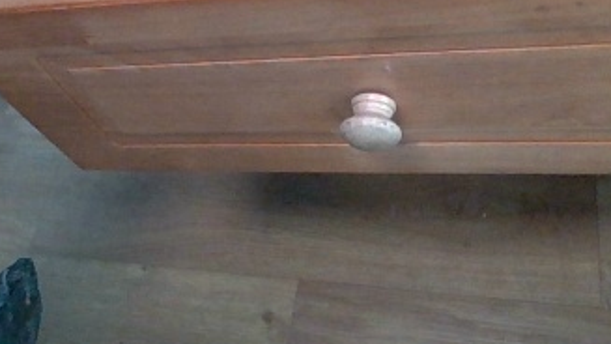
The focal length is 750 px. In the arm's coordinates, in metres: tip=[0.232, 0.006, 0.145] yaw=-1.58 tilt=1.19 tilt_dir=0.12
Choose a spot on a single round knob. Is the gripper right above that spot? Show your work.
Single round knob: at (372, 124)
Spot straight below the gripper: below the picture
Error right in the picture ≈ -0.015 m
Error up in the picture ≈ 0.137 m
Picture right, in the arm's axes = (cos(yaw), sin(yaw)) = (cos(-1.58), sin(-1.58)) = (-0.009, -1.000)
Picture up, in the arm's axes = (-sin(yaw), cos(yaw)) = (1.000, -0.009)
Move = error right * picture right + error up * picture up = -0.015 * (-0.009, -1.000) + 0.137 * (1.000, -0.009) = (0.137, 0.014) m
New position = tip + move = (0.232, 0.006) + (0.137, 0.014) = (0.369, 0.020) m
Length of the move = sqrt(0.137^2 + 0.014^2) = 0.138 m
Lined up (within 0.02 m)? 0.138 >= 0.02, so no
